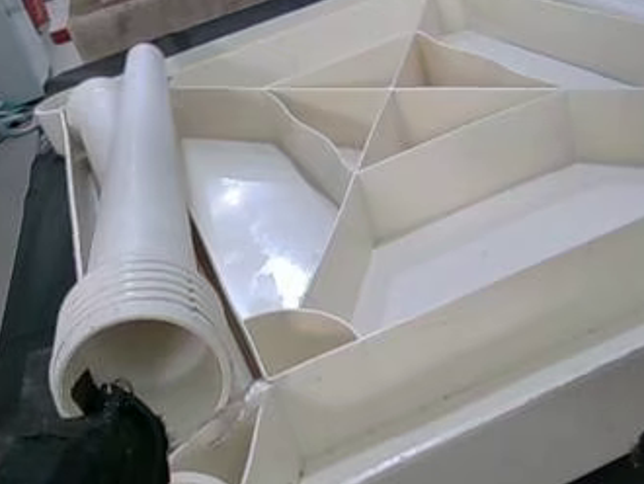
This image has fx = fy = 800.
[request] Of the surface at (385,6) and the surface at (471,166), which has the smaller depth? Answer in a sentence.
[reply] Pretty sure it's the surface at (471,166).
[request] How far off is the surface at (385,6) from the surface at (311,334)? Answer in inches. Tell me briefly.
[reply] Somewhere around 15.8 inches.
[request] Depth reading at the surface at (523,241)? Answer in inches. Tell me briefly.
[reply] About 12.0 inches from the camera.
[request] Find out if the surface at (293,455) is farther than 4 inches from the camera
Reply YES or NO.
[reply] YES
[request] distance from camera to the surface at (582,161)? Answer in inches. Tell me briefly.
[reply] Around 13.6 inches.
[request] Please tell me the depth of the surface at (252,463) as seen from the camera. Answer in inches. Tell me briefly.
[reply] Looks like 7.9 inches.
